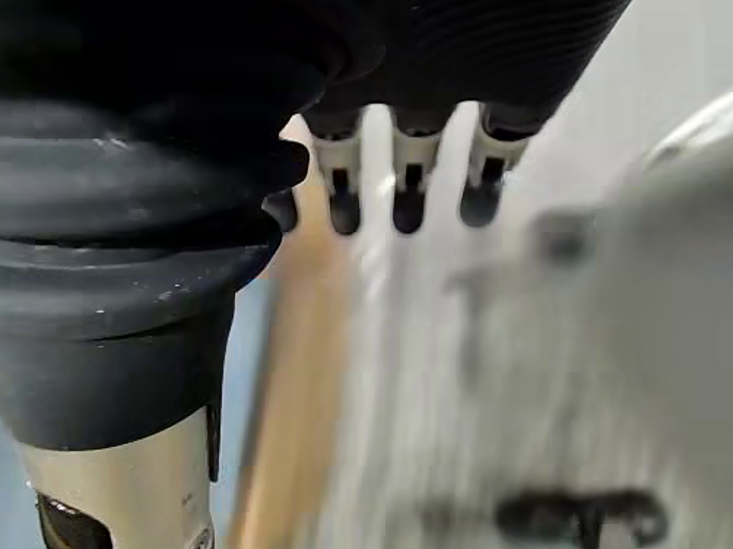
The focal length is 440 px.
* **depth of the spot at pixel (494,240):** 22.5 in
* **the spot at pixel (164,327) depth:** 2.4 in
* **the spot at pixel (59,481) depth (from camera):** 2.7 in
